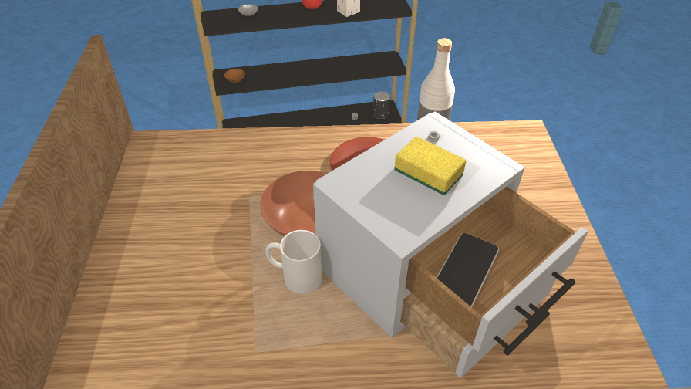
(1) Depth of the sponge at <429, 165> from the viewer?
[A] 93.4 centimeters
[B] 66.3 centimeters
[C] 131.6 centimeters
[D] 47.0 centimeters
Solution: A
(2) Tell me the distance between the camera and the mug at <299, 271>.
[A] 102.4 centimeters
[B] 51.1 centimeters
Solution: A
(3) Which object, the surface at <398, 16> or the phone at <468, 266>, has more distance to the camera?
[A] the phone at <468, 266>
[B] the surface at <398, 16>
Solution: B
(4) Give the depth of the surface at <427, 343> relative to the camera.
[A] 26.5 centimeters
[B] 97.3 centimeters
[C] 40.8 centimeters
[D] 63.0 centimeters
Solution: B
